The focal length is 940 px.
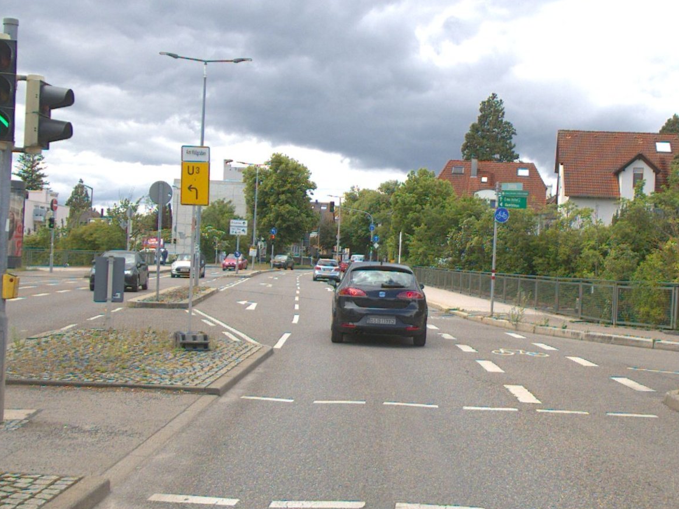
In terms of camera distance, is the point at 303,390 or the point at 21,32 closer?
the point at 21,32

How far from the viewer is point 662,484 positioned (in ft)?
21.3

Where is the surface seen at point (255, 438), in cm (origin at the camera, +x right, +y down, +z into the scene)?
(-70, 146, 793)

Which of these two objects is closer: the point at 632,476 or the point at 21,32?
the point at 632,476

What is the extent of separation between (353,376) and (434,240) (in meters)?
53.7

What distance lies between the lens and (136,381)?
10297 millimetres

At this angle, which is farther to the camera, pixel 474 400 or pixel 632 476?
pixel 474 400

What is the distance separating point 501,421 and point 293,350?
6576mm

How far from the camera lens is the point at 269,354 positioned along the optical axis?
13.9 metres

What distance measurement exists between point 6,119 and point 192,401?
3.26 metres

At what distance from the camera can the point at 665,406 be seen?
10.4 meters

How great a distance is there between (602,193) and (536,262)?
10715 millimetres

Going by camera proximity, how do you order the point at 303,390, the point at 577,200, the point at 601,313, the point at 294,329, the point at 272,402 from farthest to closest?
1. the point at 577,200
2. the point at 601,313
3. the point at 294,329
4. the point at 303,390
5. the point at 272,402

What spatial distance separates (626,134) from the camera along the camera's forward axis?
7126 cm

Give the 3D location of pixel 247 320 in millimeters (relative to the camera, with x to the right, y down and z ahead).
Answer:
(-2086, 1418, 21501)

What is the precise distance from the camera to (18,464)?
260 inches

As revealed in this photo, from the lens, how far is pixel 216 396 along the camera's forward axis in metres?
9.97

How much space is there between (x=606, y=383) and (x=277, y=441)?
615 centimetres

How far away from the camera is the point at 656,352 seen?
17975 mm

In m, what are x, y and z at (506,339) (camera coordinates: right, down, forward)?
(3.56, 1.73, 19.86)

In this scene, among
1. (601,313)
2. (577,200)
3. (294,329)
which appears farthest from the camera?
(577,200)

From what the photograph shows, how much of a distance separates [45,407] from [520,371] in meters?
6.99

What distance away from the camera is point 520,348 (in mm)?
17486
